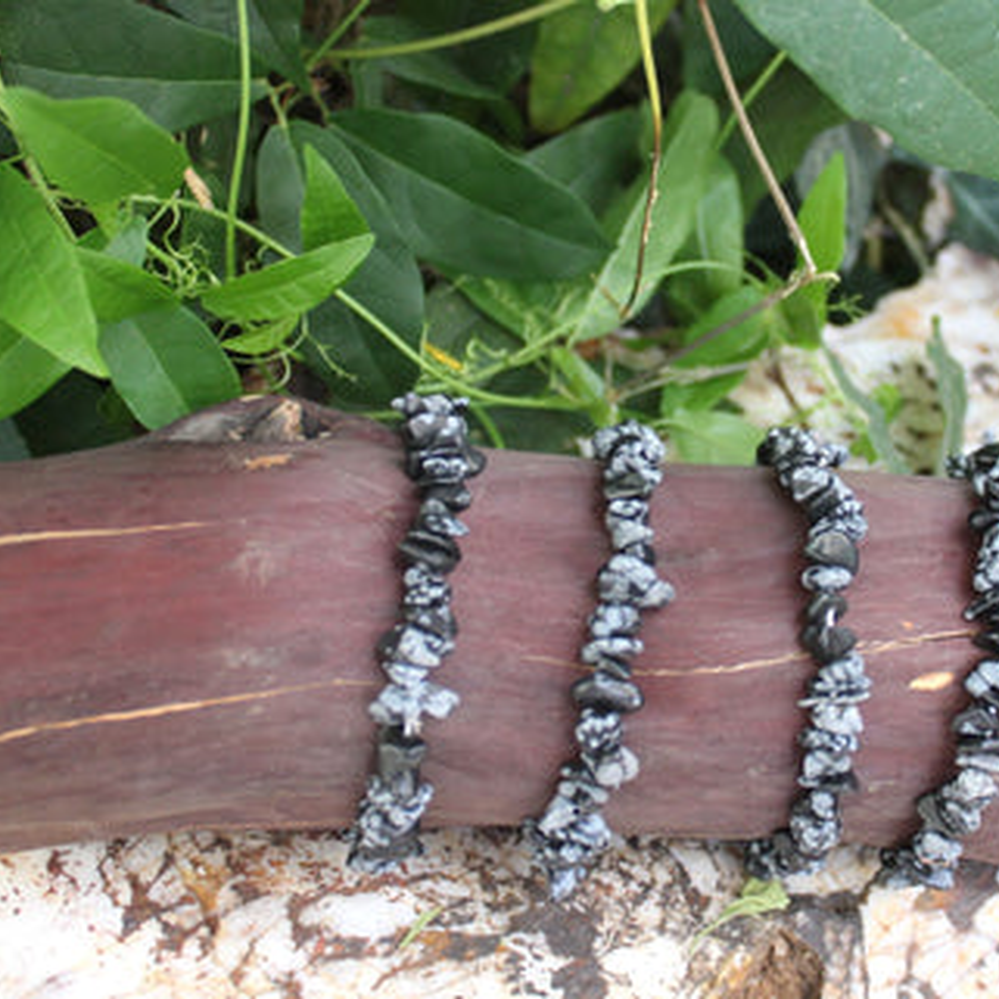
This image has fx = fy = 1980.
Q1. Tell me how far into the scene the green leaf @ [471, 197] sits, measured from the camera.
A1. 34.0 cm.

Q2. depth from camera for the snowflake obsidian bracelet @ [608, 661]
A2. 29.1 cm.

Q3. depth from camera for the spot at [611, 754]
A3. 29.4 cm.

